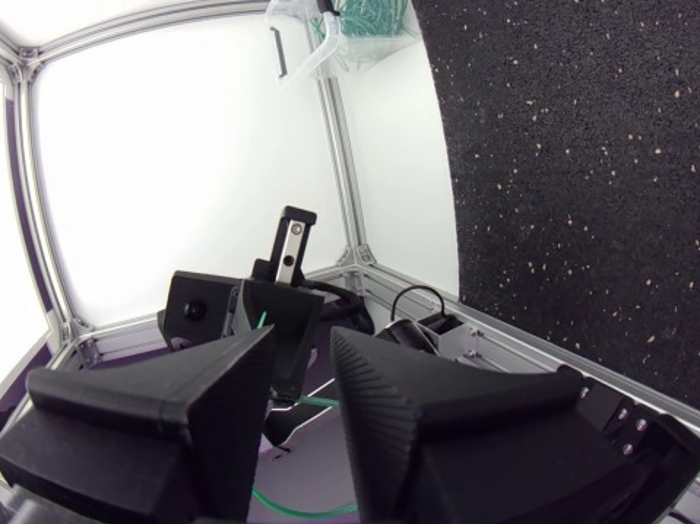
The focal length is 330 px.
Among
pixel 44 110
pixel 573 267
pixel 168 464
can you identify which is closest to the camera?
pixel 168 464

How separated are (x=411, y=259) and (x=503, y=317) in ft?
0.843

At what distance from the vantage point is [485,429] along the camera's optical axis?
4.1cm

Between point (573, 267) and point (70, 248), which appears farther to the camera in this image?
point (70, 248)

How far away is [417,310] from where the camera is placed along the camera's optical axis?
62.2cm

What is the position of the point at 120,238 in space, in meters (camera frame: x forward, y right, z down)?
(0.612, -0.507, -0.048)

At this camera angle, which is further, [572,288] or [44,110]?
[44,110]

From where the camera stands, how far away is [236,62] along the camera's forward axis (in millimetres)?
641

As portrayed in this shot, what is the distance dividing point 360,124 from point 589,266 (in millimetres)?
555

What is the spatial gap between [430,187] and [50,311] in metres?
0.835

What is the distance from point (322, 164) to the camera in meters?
0.785

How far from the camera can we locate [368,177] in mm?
729

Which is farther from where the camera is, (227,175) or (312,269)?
(312,269)

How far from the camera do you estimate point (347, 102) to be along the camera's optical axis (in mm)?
714

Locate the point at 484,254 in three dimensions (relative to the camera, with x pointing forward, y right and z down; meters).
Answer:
(0.455, 0.196, -0.009)

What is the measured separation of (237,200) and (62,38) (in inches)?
24.43

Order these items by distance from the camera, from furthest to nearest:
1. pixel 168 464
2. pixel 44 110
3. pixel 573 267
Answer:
pixel 44 110
pixel 573 267
pixel 168 464

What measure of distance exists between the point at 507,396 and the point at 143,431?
0.168 ft

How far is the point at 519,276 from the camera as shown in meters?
0.402

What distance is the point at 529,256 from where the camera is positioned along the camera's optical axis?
378 mm

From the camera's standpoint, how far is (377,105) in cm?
60.6

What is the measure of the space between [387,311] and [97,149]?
0.786 meters

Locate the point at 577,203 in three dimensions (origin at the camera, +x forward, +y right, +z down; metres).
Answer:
(0.293, 0.248, -0.058)
